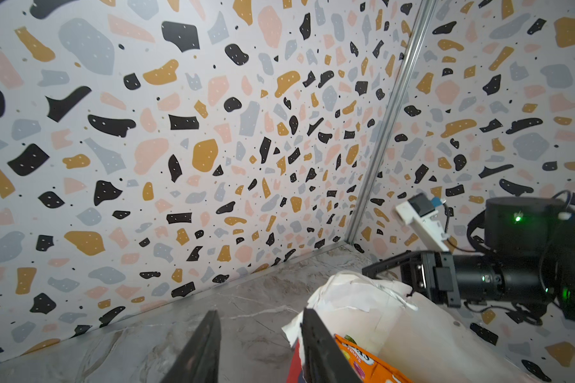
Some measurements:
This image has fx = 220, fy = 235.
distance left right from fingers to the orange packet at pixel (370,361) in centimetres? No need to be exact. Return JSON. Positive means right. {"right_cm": 15}
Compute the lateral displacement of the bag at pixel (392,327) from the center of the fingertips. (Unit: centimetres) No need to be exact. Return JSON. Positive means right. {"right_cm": 18}
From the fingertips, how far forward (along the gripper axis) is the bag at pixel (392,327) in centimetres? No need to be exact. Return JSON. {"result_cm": 13}
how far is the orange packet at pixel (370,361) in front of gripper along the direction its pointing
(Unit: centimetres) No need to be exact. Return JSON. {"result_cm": 11}
